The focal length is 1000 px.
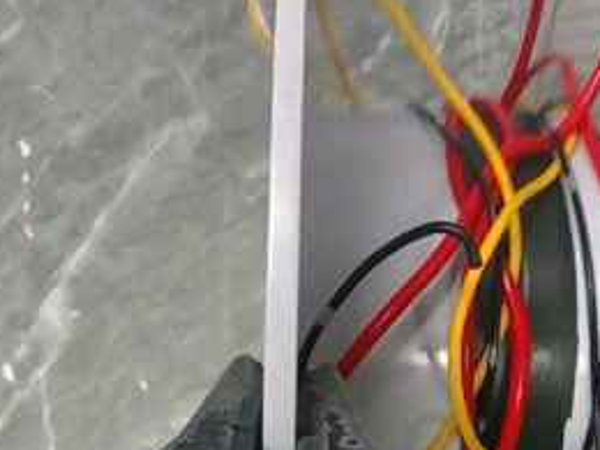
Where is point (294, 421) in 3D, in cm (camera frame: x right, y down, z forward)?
(-0.1, 2.1, 10.8)

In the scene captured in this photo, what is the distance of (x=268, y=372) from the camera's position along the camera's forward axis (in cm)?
10.7

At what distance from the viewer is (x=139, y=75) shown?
0.381m

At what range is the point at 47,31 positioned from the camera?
37.9cm

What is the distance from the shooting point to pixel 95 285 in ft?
1.220

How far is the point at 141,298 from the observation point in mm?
373

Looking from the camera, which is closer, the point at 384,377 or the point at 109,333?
the point at 384,377

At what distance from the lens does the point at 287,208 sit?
108mm

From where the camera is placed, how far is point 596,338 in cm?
15.7

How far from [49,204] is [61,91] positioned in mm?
43

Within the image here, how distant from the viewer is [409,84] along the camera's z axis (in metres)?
0.389

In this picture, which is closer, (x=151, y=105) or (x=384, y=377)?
(x=384, y=377)

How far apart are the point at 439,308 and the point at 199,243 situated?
22.2 cm

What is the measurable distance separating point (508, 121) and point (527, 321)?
0.114 feet

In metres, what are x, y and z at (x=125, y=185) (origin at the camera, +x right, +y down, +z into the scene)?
(-0.065, -0.014, 0.376)

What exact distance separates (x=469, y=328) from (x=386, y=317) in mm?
14

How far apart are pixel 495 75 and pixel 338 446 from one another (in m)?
0.308

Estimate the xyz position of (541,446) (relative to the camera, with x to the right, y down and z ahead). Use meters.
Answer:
(0.041, 0.038, 0.168)

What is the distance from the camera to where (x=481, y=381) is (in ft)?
0.538
